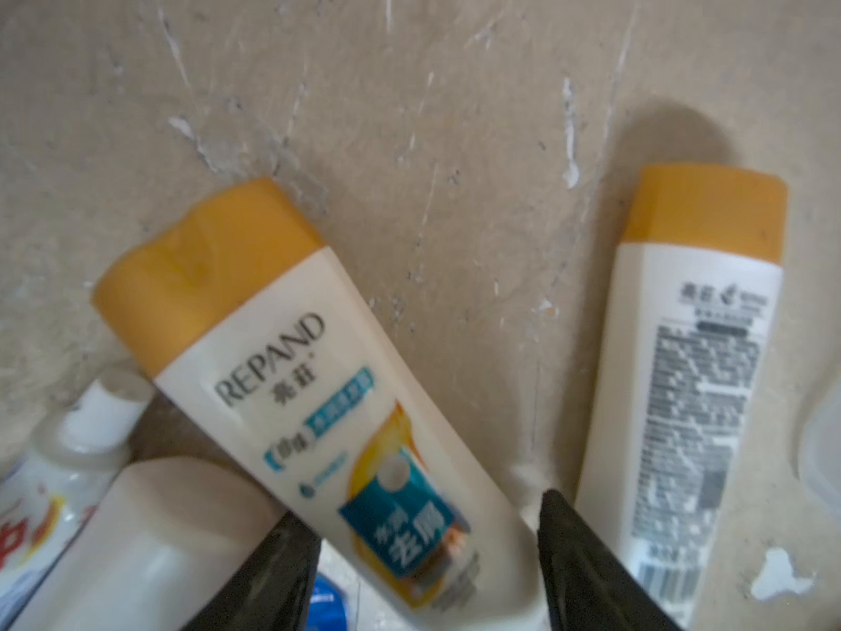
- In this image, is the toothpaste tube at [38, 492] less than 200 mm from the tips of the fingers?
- Yes.
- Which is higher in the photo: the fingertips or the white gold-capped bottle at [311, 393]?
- The white gold-capped bottle at [311, 393].
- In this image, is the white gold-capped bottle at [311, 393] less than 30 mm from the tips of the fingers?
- No.
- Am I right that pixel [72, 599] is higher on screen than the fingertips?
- No.
